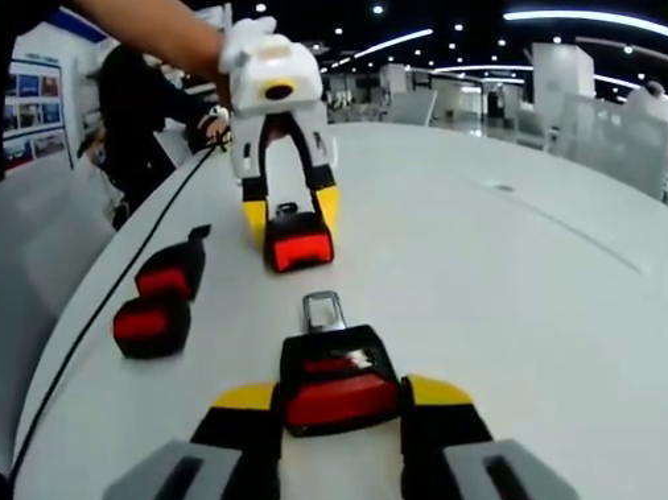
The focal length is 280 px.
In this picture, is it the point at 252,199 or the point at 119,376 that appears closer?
the point at 119,376

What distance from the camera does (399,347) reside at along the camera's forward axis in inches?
5.66

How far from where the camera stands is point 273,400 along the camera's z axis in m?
0.090

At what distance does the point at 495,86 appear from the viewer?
4297 mm

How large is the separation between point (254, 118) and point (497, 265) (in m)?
0.243

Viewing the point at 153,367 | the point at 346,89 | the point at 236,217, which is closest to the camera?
the point at 153,367

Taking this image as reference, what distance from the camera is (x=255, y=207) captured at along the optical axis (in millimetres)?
232

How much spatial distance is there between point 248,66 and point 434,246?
0.692 feet

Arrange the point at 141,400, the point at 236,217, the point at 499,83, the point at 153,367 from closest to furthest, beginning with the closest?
the point at 141,400, the point at 153,367, the point at 236,217, the point at 499,83

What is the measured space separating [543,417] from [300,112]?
0.918ft

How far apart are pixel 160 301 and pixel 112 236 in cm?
34.5

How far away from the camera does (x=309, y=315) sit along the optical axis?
16.1cm

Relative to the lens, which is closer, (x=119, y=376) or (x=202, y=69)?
(x=119, y=376)

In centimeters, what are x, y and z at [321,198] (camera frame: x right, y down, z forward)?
(-1.1, -4.5, 24.1)

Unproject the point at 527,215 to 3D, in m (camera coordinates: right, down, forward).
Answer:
(0.238, -0.044, 0.283)

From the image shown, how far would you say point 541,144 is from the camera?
218.8cm

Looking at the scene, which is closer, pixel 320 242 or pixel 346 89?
pixel 320 242

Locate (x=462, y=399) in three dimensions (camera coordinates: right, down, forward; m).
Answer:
(0.045, 0.052, 0.080)

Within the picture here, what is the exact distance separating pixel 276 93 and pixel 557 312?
0.259 m

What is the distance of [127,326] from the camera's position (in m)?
0.131

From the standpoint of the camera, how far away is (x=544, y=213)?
11.31 inches

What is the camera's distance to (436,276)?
0.197 m

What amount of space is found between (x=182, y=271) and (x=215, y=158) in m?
0.809
